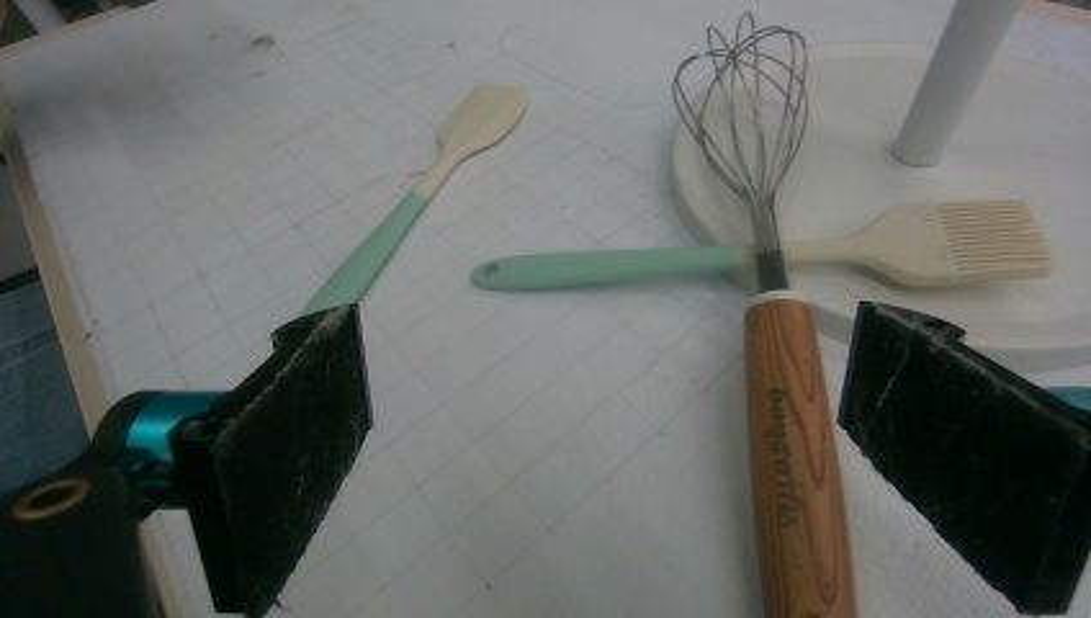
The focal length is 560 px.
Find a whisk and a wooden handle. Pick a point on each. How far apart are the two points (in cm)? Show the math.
Whisk: pixel (744, 117), depth ≈ 27.4 cm
Wooden handle: pixel (804, 560), depth ≈ 13.9 cm
Difference in the image plane ≈ 16.0 cm
Depth difference = 27.4 - 13.9 = 13.5 cm
Total distance = sqrt(difference in the image plane^2 + depth difference^2) = sqrt(16.0^2 + 13.5^2) = 20.9 cm
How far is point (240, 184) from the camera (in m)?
0.304
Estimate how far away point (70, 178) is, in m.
0.327
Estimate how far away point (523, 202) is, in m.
0.267
